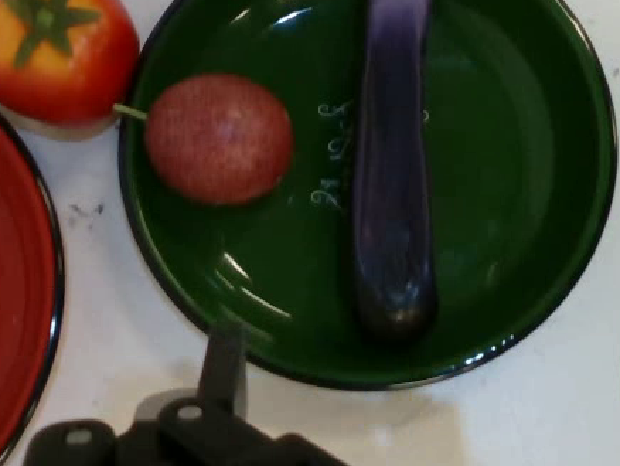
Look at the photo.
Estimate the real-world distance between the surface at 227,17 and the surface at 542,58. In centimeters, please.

Straight line: 15.6 cm.

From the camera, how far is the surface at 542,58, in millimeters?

417 mm from the camera.

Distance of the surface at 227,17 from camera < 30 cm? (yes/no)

No

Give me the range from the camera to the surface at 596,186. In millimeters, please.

The camera is 390 mm from the surface at 596,186.

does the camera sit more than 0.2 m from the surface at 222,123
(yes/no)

Yes

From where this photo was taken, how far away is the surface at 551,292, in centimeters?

I'd say 37.8 cm.

